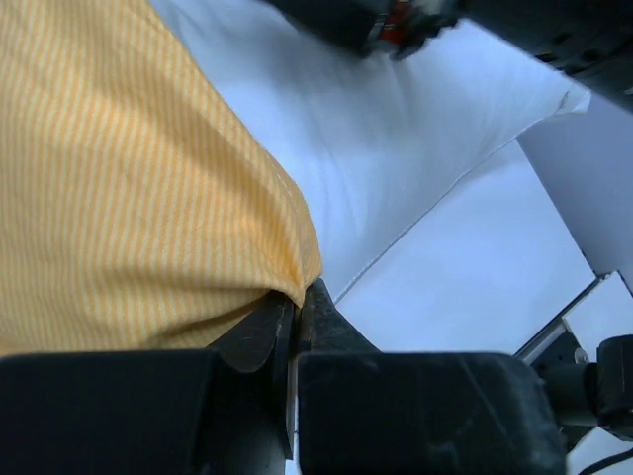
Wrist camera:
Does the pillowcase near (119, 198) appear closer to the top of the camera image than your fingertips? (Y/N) Y.
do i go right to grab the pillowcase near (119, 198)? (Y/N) N.
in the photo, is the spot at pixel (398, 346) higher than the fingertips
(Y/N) N.
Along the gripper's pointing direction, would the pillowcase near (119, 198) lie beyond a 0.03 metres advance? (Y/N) N.
